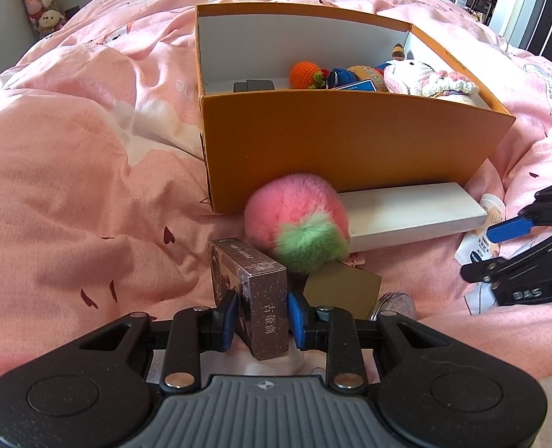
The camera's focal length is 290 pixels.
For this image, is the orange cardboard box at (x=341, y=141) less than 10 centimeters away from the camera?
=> no
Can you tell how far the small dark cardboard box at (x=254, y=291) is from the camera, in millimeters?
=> 141 millimeters
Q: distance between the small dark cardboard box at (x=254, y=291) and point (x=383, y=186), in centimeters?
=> 18 centimeters
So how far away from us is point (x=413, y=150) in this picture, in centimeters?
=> 22 centimeters
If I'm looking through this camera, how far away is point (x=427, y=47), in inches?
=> 12 inches
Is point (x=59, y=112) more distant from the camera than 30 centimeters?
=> no
